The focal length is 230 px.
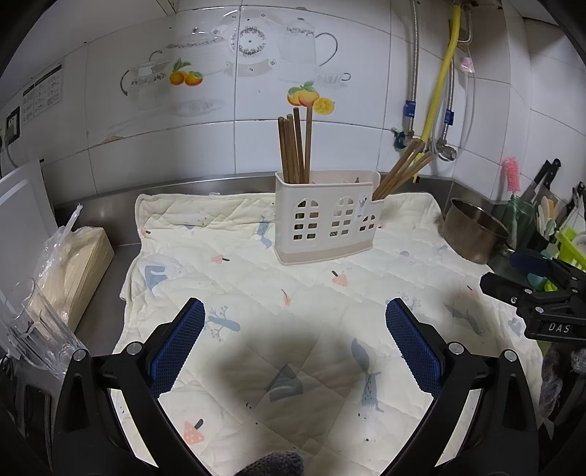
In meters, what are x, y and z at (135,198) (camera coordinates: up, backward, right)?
(0.076, -0.361, -0.316)

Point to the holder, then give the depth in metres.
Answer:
[325,219], 0.351 metres

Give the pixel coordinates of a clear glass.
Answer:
[29,325]

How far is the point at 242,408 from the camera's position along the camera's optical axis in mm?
176

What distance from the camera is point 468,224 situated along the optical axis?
1.248ft

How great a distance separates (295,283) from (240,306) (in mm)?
93

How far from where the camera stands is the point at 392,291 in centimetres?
33.3

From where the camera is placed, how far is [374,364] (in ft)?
0.746

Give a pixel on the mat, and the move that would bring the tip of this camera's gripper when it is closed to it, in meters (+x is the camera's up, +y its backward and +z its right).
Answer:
[256, 293], offset (-0.048, -0.190, -0.057)

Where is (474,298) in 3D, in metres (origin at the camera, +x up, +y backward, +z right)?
(-0.114, -0.307, 0.331)

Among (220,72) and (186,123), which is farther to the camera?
(186,123)

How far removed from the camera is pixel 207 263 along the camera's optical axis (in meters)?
0.361

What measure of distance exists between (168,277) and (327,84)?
0.461m

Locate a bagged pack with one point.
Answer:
(73, 264)

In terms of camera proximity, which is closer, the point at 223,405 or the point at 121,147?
the point at 223,405

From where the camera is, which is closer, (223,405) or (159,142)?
(223,405)

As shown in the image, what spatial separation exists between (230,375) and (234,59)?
0.488 m

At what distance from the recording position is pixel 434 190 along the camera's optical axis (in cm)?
56.8

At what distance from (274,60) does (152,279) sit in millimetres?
440

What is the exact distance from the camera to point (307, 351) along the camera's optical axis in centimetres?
24.5

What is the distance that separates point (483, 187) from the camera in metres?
0.480
